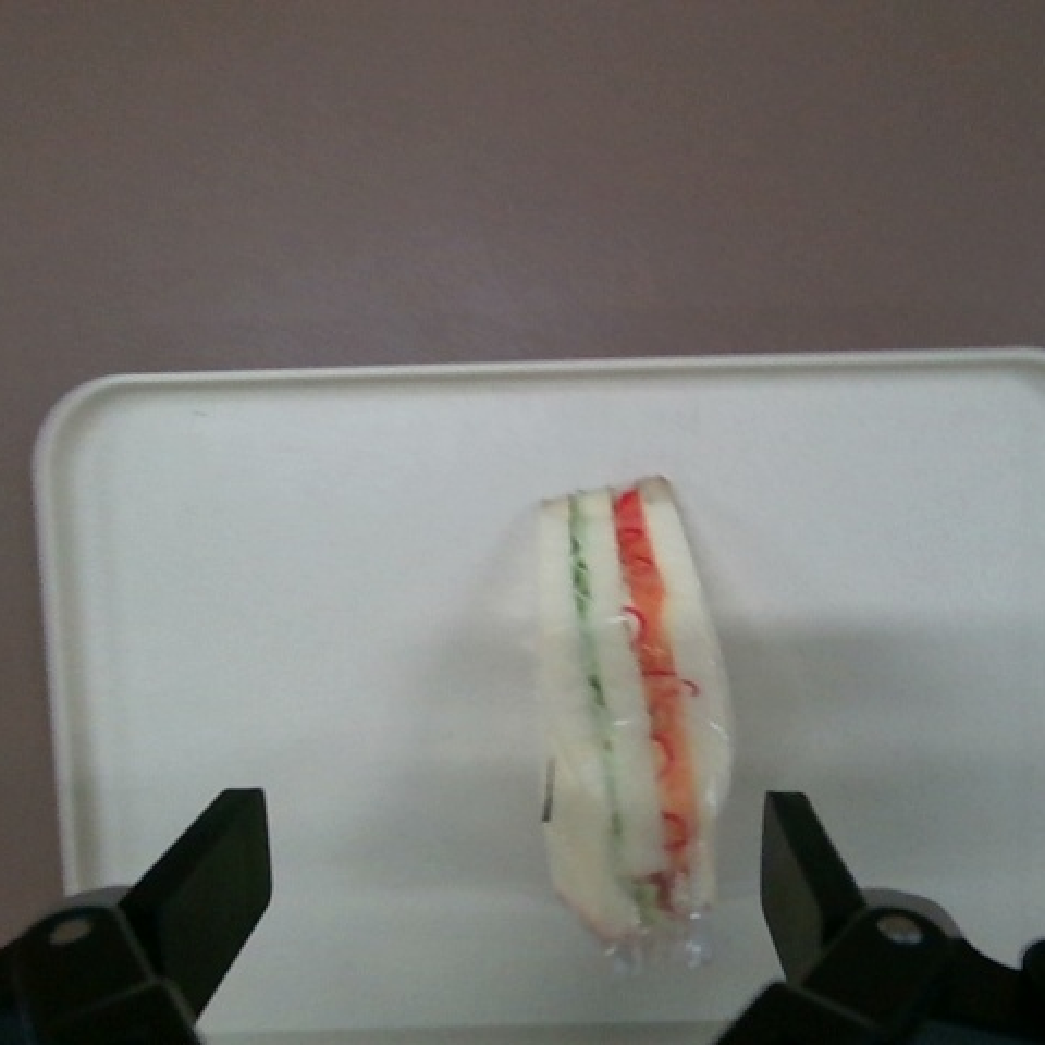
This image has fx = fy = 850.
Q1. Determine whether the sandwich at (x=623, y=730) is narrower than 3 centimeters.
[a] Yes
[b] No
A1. b

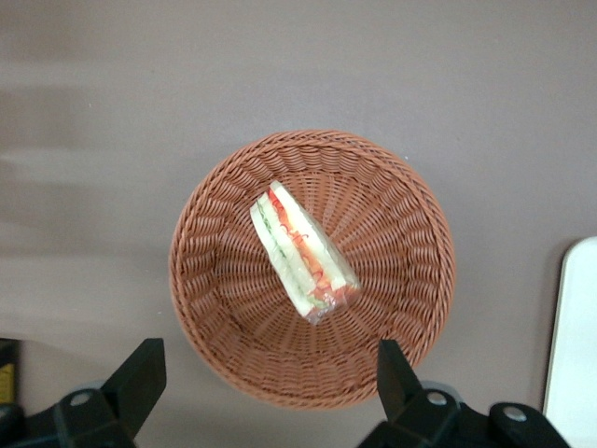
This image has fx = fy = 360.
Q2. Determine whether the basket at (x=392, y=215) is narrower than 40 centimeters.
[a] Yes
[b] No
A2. a

